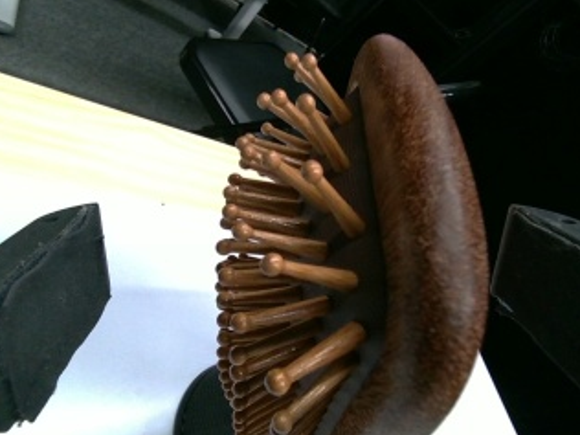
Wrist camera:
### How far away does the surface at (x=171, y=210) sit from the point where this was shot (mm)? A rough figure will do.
284 millimeters

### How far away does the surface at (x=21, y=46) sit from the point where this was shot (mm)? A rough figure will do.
1084 millimeters

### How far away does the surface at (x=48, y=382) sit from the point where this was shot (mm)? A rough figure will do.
69 millimeters

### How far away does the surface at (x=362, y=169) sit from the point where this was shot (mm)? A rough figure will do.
61 millimeters

